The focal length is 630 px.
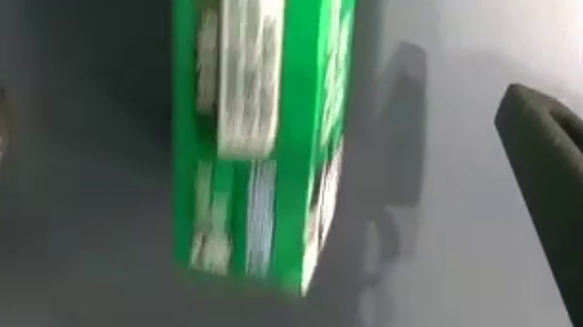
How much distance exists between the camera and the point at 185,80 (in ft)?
0.464

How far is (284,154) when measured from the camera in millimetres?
144

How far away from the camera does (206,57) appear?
13.9 cm

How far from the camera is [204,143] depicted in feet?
0.475

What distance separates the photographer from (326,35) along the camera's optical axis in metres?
0.137

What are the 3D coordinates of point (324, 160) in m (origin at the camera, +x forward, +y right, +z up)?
(0.159, 0.007, 0.001)

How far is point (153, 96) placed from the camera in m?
0.188

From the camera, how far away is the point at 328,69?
0.147 meters

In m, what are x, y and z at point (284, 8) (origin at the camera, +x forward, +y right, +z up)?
(0.133, -0.002, 0.033)

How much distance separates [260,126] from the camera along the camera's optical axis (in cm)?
14.1

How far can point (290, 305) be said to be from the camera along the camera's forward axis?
20.3 centimetres
